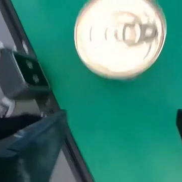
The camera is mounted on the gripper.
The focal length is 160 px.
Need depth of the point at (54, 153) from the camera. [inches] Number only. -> 3.6
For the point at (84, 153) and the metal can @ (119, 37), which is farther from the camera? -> point at (84, 153)
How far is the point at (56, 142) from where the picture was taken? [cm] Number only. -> 9.1
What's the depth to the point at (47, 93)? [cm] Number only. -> 20.6
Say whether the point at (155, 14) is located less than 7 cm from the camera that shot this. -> No.
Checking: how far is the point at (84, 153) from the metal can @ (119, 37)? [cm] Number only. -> 14.1
